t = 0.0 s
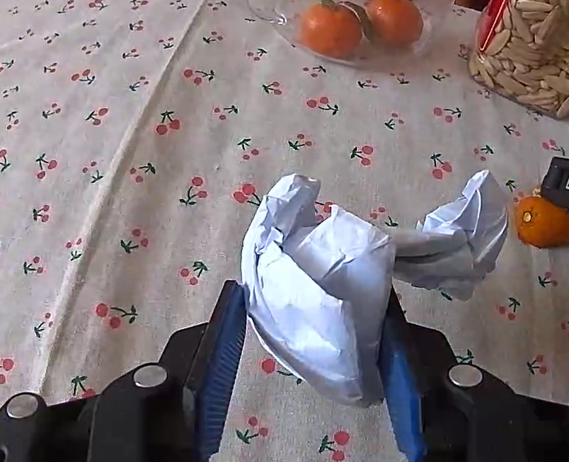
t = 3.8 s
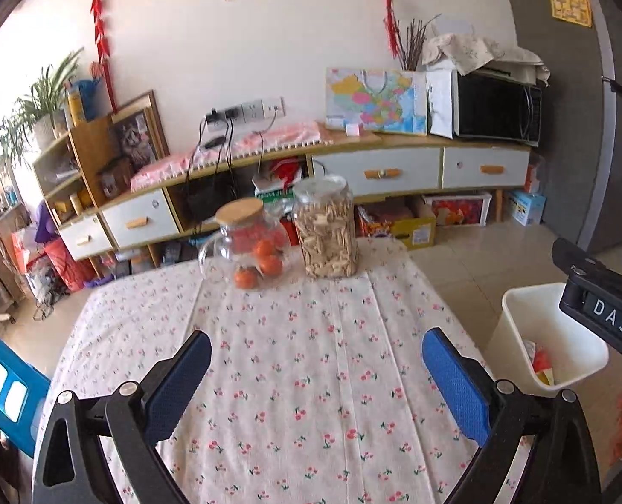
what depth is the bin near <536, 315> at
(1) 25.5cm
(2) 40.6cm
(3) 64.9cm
(2)
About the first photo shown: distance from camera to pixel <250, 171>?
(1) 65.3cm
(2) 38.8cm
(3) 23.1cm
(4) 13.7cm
(3)
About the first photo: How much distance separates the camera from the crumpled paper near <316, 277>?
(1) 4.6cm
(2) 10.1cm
(2)
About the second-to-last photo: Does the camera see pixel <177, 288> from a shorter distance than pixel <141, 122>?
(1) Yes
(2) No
(1)
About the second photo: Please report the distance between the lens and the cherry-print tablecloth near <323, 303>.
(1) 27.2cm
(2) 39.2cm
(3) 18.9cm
(2)
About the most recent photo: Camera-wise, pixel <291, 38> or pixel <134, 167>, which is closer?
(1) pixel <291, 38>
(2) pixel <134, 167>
(1)
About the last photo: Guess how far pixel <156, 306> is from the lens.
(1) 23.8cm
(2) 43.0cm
(2)
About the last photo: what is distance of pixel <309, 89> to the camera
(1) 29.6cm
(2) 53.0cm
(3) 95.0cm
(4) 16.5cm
(3)
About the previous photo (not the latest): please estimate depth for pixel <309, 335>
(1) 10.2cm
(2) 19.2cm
(1)
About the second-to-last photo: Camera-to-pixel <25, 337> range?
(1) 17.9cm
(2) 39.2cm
(1)
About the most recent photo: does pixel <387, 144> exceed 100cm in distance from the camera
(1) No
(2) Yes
(1)
